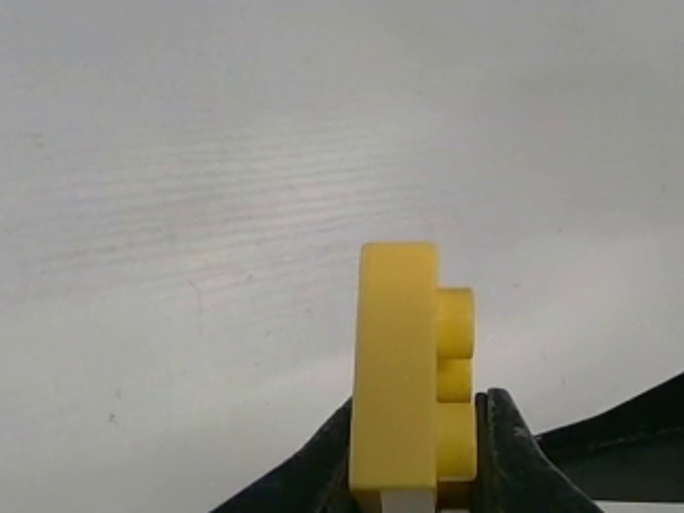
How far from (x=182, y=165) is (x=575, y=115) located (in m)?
0.185

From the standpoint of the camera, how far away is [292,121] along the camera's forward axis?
12.02 inches

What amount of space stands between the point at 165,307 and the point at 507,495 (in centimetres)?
20.3

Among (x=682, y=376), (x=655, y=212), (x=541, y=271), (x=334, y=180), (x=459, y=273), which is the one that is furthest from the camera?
(x=655, y=212)

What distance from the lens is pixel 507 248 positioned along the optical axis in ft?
1.147

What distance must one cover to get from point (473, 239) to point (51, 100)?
0.541 ft

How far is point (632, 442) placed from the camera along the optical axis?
16.9 cm

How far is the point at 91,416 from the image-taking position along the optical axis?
0.266 metres

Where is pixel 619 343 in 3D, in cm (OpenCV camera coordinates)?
(13.2, 4.1, 37.9)

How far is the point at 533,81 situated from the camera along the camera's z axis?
0.362 m

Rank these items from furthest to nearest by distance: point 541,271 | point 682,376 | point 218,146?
point 541,271 > point 218,146 > point 682,376

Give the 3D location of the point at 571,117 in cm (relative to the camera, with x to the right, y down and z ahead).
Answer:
(10.5, -6.4, 37.2)

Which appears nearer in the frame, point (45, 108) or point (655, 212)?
point (45, 108)

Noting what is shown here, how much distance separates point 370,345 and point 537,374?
10.35 inches

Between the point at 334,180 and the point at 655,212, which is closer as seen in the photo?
the point at 334,180

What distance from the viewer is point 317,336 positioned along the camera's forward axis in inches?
11.97

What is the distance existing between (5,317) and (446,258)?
6.37 inches

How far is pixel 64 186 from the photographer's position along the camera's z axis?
267mm

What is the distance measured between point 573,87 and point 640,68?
0.160 ft

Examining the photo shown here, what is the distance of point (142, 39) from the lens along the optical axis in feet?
0.924

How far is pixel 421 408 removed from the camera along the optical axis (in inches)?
4.10

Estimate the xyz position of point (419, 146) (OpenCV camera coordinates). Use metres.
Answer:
(0.031, -0.043, 0.331)

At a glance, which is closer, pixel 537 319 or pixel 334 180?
pixel 334 180
